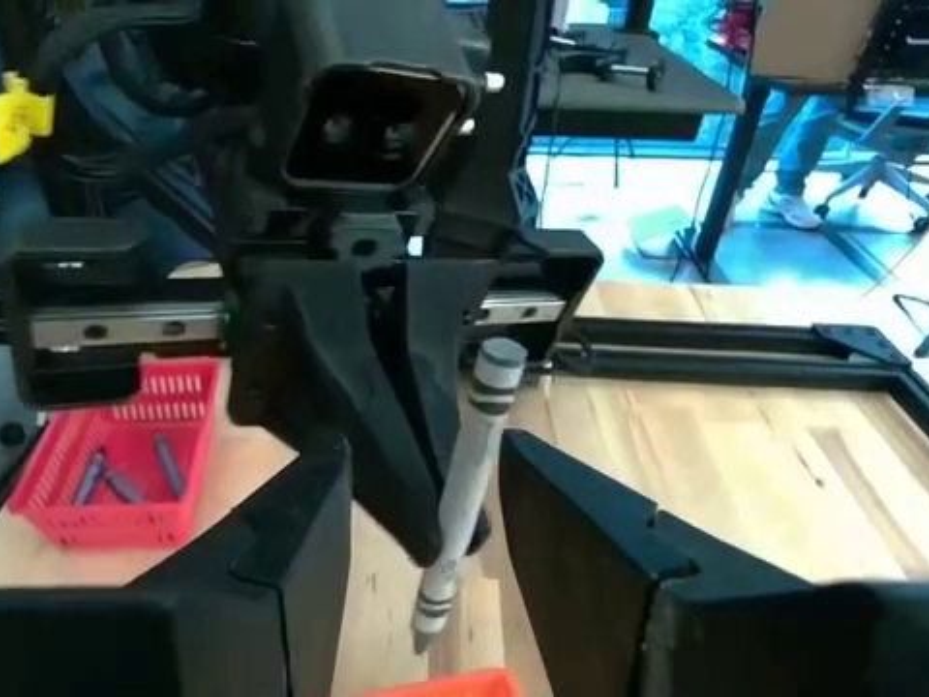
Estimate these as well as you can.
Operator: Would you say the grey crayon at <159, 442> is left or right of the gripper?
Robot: Left
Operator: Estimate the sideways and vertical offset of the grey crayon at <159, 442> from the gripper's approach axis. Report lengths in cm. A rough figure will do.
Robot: Left: 18 centimeters, down: 19 centimeters
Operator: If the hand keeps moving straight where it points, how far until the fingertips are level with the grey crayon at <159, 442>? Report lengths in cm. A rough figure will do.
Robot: About 35 centimeters
